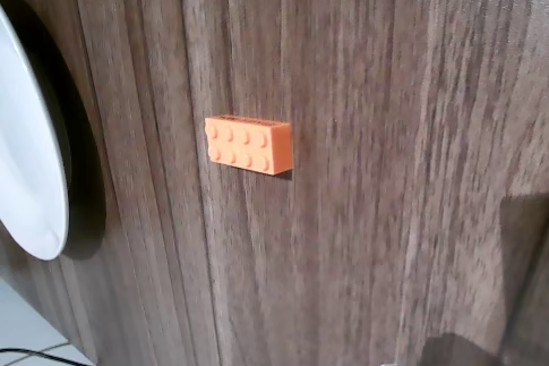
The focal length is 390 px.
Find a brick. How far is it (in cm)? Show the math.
Pixel: (248, 146)
Opposite edges: (245, 169), (252, 119)
Size in the image = √((252 - 245)² + (169 - 119)²) = 50 px
Actual size ≈ 1.8 cm
Distance from the camera = focal length × actual size / size in the image = 390 × 1.8 / 50 = 14.0 cm
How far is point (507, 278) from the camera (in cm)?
11.4
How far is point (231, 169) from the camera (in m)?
0.170
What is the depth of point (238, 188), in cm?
17.2
